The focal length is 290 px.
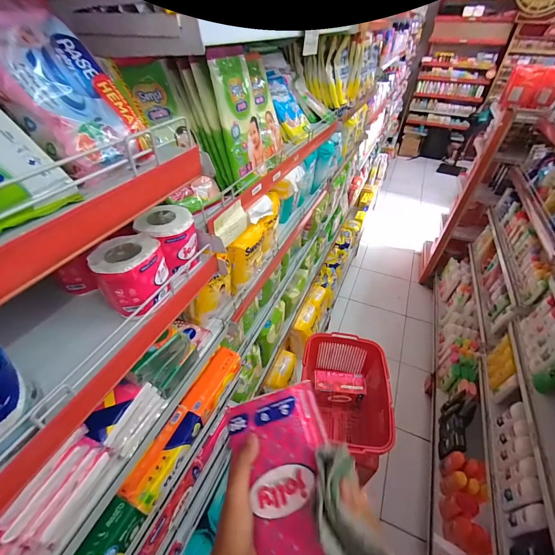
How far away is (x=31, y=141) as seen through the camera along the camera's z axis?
293 millimetres

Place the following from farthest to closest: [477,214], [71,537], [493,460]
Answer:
[477,214] > [493,460] > [71,537]

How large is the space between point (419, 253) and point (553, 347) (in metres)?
1.63

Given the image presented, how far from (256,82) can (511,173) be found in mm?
1599

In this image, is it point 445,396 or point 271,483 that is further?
point 445,396

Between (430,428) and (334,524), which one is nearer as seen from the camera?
(334,524)

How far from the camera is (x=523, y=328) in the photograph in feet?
3.45

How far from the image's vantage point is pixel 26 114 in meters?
0.30

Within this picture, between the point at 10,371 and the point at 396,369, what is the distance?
5.717 feet

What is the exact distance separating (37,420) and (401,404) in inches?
63.33

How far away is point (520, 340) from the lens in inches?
41.43

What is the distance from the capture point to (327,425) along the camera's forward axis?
1.06m

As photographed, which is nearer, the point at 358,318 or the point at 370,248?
the point at 358,318

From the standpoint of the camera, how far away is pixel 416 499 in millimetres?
1308

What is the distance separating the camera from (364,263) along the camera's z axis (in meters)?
2.42

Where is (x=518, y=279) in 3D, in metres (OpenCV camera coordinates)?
(0.998, 0.007, 1.203)

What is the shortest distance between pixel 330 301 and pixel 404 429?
2.467 ft

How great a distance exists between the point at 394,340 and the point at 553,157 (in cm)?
118.8

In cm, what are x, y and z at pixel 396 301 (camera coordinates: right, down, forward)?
(85.2, 17.1, 207.7)

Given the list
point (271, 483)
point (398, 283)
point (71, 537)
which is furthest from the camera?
point (398, 283)

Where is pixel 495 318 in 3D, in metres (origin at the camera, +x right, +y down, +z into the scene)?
(1.003, 0.189, 1.334)

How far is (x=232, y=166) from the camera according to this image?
0.59 m

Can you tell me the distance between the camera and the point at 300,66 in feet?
3.59
